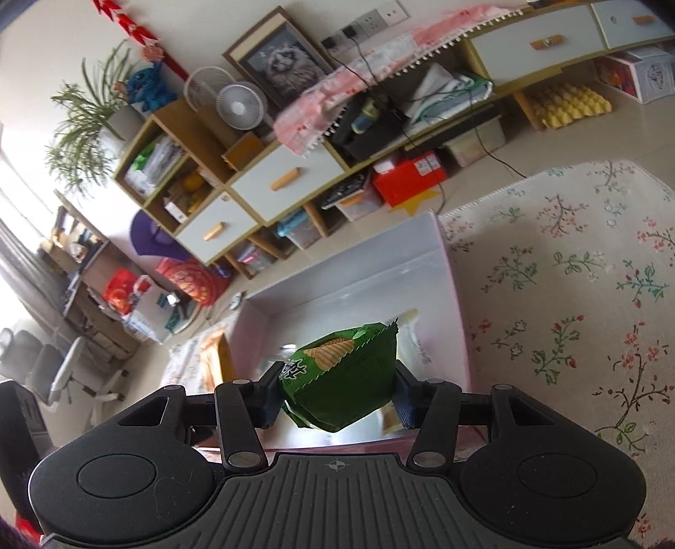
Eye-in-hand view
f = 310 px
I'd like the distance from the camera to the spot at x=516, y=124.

~86.0 cm

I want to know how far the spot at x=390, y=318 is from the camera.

~27.7 cm

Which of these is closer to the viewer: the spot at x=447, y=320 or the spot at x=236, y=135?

the spot at x=447, y=320

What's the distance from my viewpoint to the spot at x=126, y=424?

~6.3 cm

